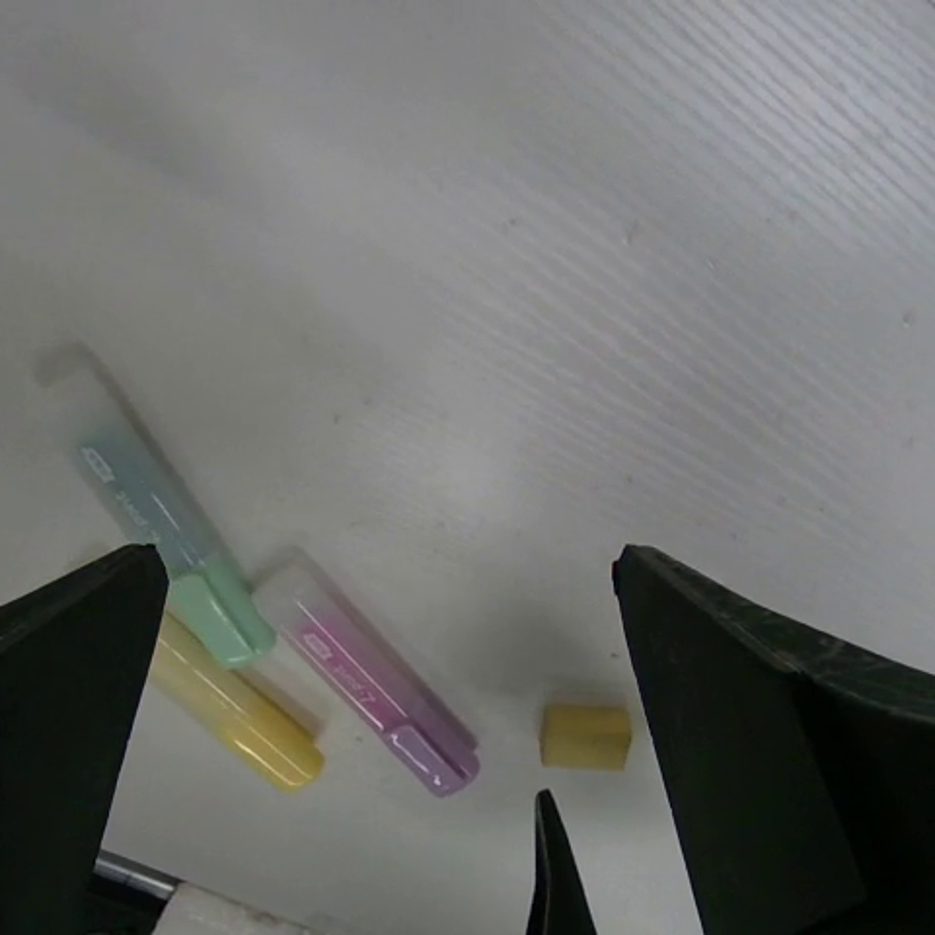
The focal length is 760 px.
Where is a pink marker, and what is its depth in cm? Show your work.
Pixel: (406, 715)
Endpoints: (347, 700), (390, 659)
Span in the image = √((390 - 347)² + (700 - 659)²) = 59 px
True span ≈ 2.2 cm
Depth = focal length × true span / span in the image = 760 × 2.2 / 59 = 28.3 cm
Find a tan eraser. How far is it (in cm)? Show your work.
Pixel: (583, 739)
Endpoints: (542, 735), (630, 739)
Span in the image = √((630 - 542)² + (739 - 735)²) = 88 px
True span ≈ 3.3 cm
Depth = focal length × true span / span in the image = 760 × 3.3 / 88 = 28.5 cm
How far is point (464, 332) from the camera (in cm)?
22.9
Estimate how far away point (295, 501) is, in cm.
25.8
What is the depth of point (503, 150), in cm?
20.6
